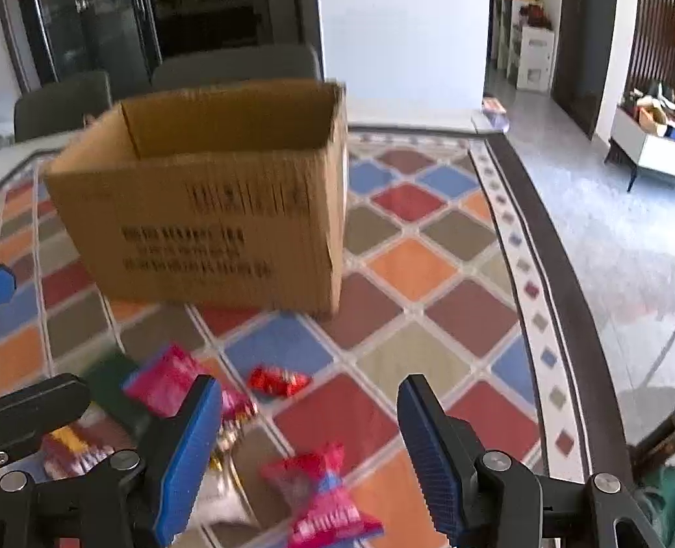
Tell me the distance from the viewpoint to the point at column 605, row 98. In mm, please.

2014 millimetres

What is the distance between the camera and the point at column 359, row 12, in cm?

116.9 centimetres

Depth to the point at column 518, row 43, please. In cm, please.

281.7 centimetres

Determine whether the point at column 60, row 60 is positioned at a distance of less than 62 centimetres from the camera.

no

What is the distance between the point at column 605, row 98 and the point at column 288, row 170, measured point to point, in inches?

108.5 inches

